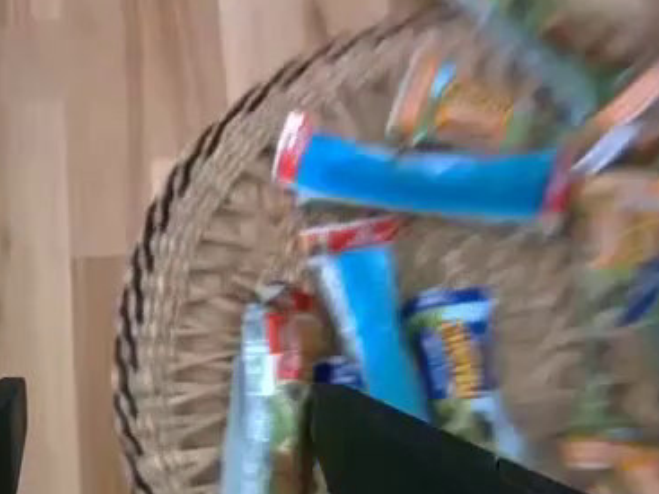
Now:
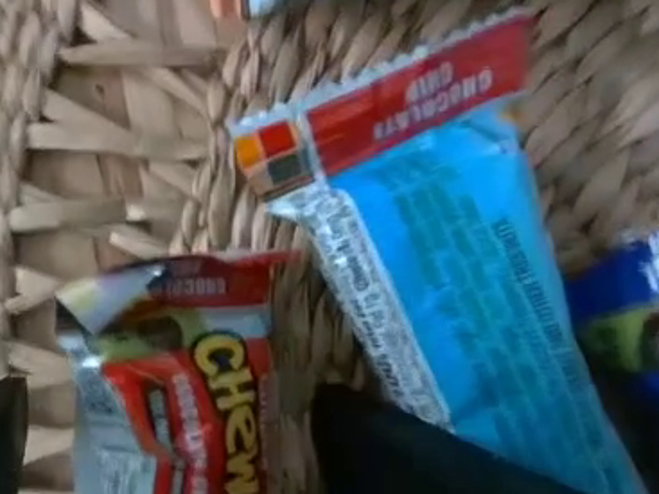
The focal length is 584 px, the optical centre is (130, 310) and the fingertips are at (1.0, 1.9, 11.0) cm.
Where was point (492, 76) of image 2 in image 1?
[386, 234]
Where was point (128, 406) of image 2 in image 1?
[269, 332]
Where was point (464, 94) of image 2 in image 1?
[376, 237]
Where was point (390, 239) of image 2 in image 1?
[347, 280]
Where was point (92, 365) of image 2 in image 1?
[257, 315]
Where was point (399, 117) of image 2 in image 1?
[355, 239]
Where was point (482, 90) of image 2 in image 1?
[383, 238]
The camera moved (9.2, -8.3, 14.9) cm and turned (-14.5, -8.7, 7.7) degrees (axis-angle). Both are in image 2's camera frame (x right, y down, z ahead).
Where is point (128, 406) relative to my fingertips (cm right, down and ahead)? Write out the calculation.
Same point in image 1: (269, 332)
Lens distortion: small
Corrected for the turn = (269, 332) rotated by (14.5, 8.7, -7.7) degrees = (364, 153)
Parallax in y = 153 - 406 = -253 px
Pixels from centre = 153 - 310 = -157 px
Depth = (focal length * move down - pixels from centre * move ahead) / parallax = (584 * (-8.3) - (-157) * 14.9) / (-253) = (-4847.2 - (-2339.3)) / (-253) = -2507.9 / (-253) = 9.9 cm
Right of the camera = (x - centre x) * depth / focal length = (128 - 130) * 9.9 / 584 = 0.0 cm
Down from the camera = (y - centre y) * depth / focal length = (406 - 310) * 9.9 / 584 = 1.6 cm
From the fingertips = (right, down, depth) - fingertips = (0.0, 1.6, 9.9) - (1.0, 1.9, 11.0) = (-1.0, -0.3, -1.1) cm
Between the fingers? yes
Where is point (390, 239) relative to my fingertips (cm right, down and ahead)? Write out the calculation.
Same point in image 1: (347, 280)
Lens distortion: small
Corrected for the turn = (347, 280) rotated by (14.5, 8.7, -7.7) degrees = (453, 78)
Parallax in y = 78 - 239 = -161 px
Pixels from centre = 78 - 310 = -232 px
Depth = (focal length * move down - pixels from centre * move ahead) / parallax = (584 * (-8.3) - (-232) * 14.9) / (-161) = (-4847.2 - (-3456.8)) / (-161) = -1390.4 / (-161) = 8.6 cm
Right of the camera = (x - centre x) * depth / focal length = (390 - 130) * 8.6 / 584 = 3.8 cm
Down from the camera = (y - centre y) * depth / focal length = (239 - 310) * 8.6 / 584 = -1.0 cm
From the fingertips = (right, down, depth) - fingertips = (3.8, -1.0, 8.6) - (1.0, 1.9, 11.0) = (2.8, -2.9, -2.4) cm
Between the fingers? no
